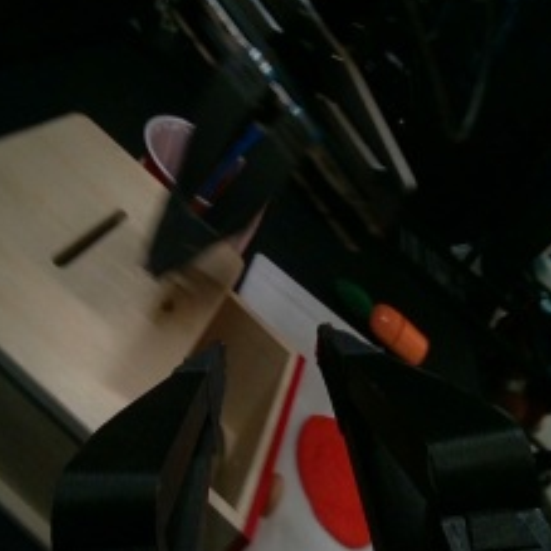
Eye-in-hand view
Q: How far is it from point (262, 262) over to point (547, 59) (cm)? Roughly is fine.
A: 59 centimeters.
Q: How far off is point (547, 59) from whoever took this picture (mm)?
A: 692 millimeters.
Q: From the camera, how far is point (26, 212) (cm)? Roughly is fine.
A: 21 centimeters.
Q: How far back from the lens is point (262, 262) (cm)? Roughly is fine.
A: 49 centimeters.
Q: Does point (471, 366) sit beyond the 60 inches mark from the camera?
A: No.
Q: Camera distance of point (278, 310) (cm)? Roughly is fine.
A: 45 centimeters.
